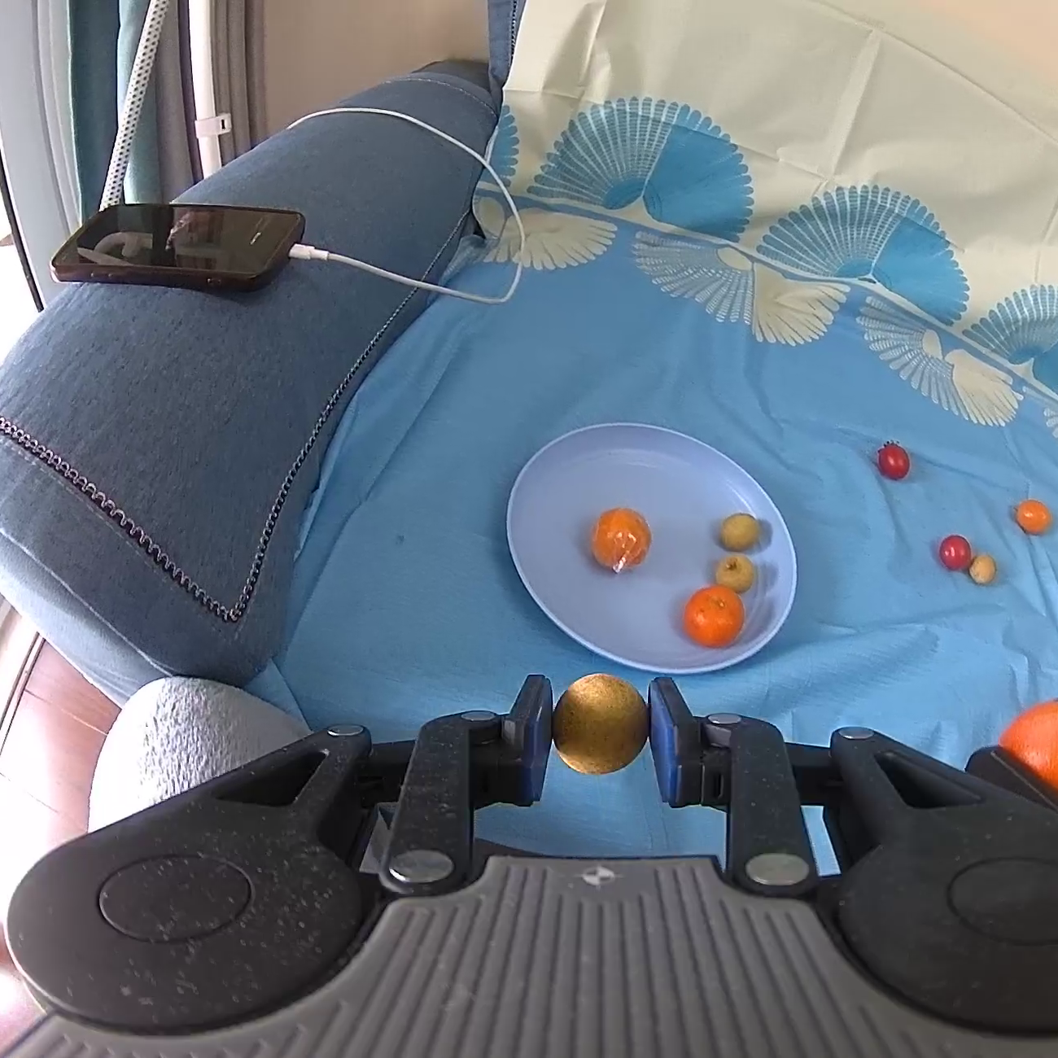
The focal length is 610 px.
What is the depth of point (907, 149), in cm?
53.7
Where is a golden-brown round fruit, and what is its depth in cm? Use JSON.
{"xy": [598, 735], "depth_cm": 13.0}
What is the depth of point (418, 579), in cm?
35.7
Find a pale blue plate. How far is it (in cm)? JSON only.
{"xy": [556, 481], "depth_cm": 40.8}
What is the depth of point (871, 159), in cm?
55.4
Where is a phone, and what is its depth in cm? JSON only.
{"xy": [181, 257], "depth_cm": 24.5}
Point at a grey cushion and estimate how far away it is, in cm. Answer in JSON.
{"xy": [190, 733], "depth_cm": 21.4}
